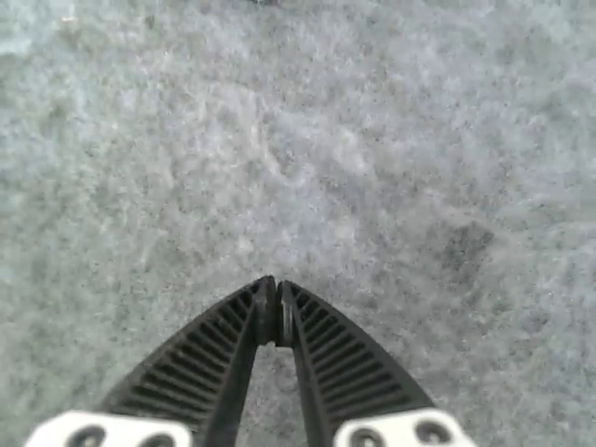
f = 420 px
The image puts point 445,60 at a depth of 16 centimetres.
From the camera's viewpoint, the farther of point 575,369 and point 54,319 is point 575,369.
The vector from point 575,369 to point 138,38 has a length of 20 centimetres.
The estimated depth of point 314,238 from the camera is 14 centimetres.
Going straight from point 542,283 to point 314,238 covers 9 centimetres.
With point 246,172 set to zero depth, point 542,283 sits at 2 centimetres.
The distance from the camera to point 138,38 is 14 centimetres.
